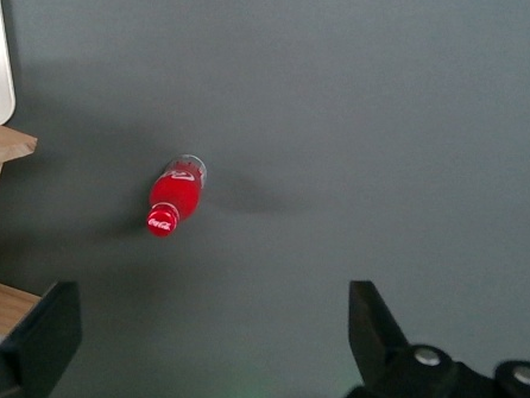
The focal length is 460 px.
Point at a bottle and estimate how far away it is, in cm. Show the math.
Location: (176, 191)
Edges: (156, 181), (194, 209)
Span in the image = √((194 - 156)² + (209 - 181)²) = 47 px
True span ≈ 5.3 cm
Distance from the camera = focal length · true span / span in the image = 460 · 5.3 / 47 = 51.9 cm
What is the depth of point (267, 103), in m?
0.602
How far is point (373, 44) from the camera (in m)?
0.590
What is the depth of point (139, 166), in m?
0.615
